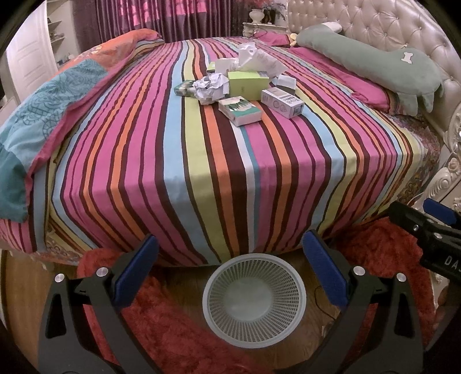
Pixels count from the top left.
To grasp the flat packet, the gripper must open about 61 mm.
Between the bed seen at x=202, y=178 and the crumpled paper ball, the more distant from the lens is the crumpled paper ball.
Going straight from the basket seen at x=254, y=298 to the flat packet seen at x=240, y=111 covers 586 mm.
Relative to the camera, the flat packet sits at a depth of 280 mm.
